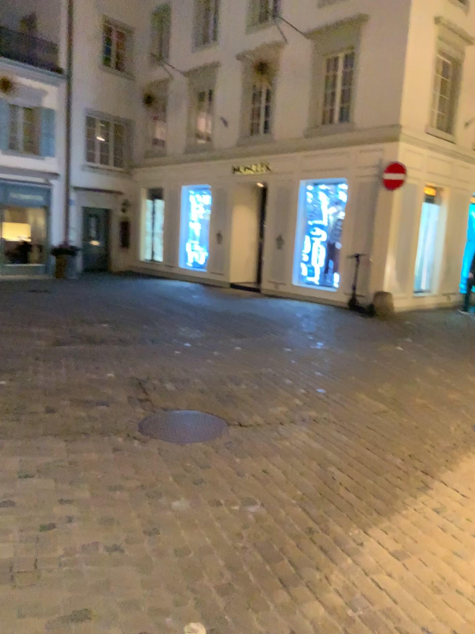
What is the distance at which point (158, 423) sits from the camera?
4324 millimetres

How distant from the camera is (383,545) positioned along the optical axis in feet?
8.76

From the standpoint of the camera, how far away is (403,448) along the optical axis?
3.97 metres

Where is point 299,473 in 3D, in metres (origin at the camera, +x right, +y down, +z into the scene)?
(0.41, 1.07, 3.50)

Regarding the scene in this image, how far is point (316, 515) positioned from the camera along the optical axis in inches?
116

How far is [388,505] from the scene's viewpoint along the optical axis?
3.09 m

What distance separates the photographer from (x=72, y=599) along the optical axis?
7.11 ft

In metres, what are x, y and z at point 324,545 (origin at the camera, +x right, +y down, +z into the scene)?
(0.44, 1.17, 2.65)

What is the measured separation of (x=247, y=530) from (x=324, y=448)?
1.34 m

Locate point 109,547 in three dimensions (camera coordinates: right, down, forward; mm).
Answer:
(-609, 1130, 2529)

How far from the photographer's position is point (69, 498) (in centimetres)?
299

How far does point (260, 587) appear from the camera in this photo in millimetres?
2297

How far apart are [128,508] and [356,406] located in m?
2.65

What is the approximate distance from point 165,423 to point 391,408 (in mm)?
2064

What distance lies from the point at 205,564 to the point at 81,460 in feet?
4.60

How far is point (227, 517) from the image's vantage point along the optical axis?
286 cm
